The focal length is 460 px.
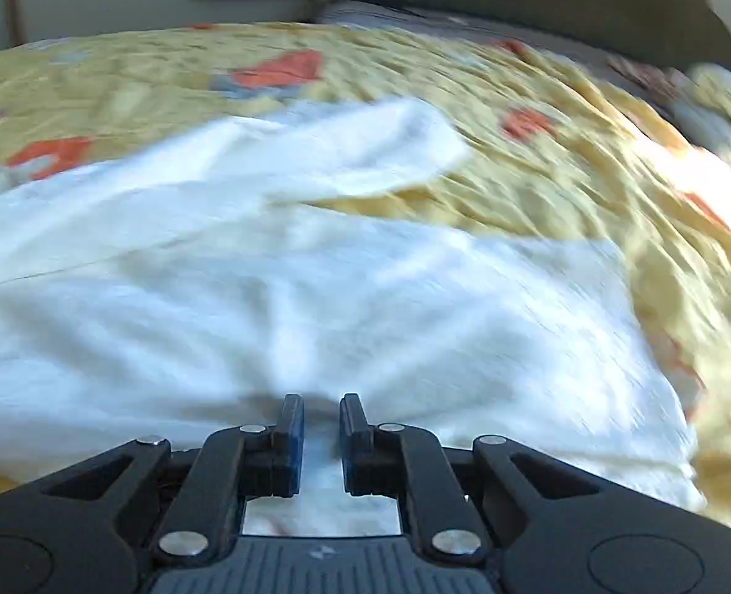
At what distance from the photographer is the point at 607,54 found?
1306 millimetres

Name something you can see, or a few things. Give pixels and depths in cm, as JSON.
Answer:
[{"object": "quilt", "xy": [576, 181], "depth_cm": 32.3}, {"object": "pants", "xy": [228, 286], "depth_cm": 16.9}]

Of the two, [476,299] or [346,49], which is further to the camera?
[346,49]

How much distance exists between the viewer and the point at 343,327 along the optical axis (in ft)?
0.54

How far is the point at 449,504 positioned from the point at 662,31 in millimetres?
1912

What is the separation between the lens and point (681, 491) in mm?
135

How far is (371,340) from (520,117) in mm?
357

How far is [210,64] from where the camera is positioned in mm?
467

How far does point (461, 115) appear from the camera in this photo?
40.5 centimetres

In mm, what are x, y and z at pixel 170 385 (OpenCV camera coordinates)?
(-59, 27, 132)

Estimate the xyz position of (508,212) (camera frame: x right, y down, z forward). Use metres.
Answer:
(0.088, -0.051, 0.273)

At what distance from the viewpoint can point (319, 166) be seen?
0.27m

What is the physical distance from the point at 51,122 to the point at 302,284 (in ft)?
1.11

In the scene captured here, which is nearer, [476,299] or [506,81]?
[476,299]

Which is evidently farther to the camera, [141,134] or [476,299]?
[141,134]

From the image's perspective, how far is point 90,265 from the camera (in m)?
0.19

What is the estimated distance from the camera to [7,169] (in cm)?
26.1

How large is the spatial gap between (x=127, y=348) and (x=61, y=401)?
2.9 centimetres
